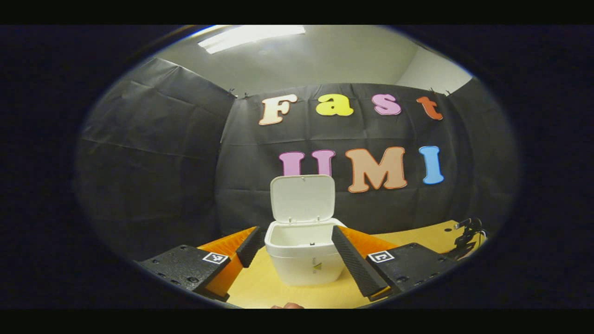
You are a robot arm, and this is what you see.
The range from the camera to the white bin at [306, 260] is 25.9 cm.
In camera coordinates, the spot at pixel [374, 109] has a depth of 76.7 cm.
The distance of the white bin at [306, 260] from the spot at pixel [340, 173] is about 60.1 cm.
Of the spot at pixel [323, 170] and the spot at pixel [397, 250], the one with the larger depth is the spot at pixel [323, 170].
In this image, the depth of the spot at pixel [340, 173] is roughly 78.4 cm.
The distance between the lens and the spot at pixel [195, 106] is 74.0 cm.
The distance between the lens and the spot at pixel [268, 212] is 83.2 cm.
Relative to the camera, the spot at pixel [300, 167] sits at a depth of 84.2 cm.
